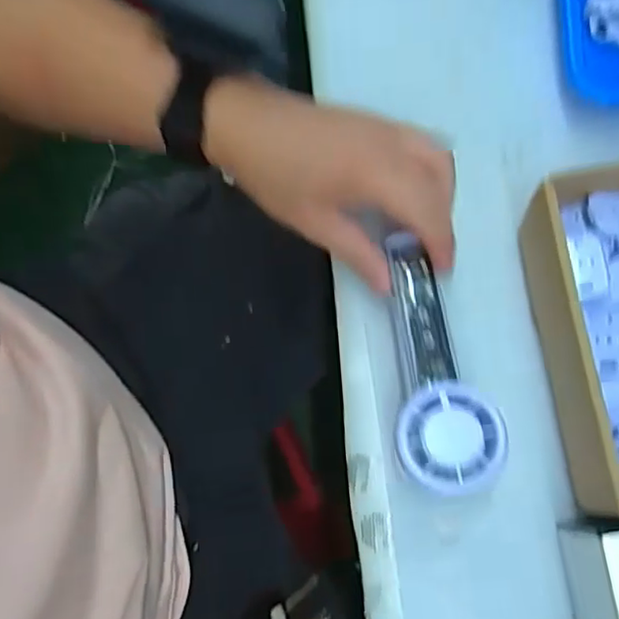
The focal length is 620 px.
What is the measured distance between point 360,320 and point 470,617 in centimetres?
18.4

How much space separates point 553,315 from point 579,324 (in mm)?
21

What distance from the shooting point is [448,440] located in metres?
0.313

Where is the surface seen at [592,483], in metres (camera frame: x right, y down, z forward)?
(0.165, 0.101, 0.337)

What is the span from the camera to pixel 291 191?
356mm

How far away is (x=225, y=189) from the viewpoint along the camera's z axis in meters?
0.512

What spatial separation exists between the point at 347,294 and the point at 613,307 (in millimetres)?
156

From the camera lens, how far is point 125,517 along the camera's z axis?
341 millimetres

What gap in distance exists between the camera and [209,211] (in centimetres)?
50.2

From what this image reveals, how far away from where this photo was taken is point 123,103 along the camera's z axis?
1.161ft

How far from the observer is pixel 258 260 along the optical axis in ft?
1.623

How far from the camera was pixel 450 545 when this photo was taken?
35.3 centimetres

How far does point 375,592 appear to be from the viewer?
0.351 metres

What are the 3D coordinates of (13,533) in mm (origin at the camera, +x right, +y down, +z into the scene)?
(-131, 102, 288)

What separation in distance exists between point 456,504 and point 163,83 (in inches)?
11.48

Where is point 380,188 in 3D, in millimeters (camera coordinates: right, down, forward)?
(41, -63, 329)
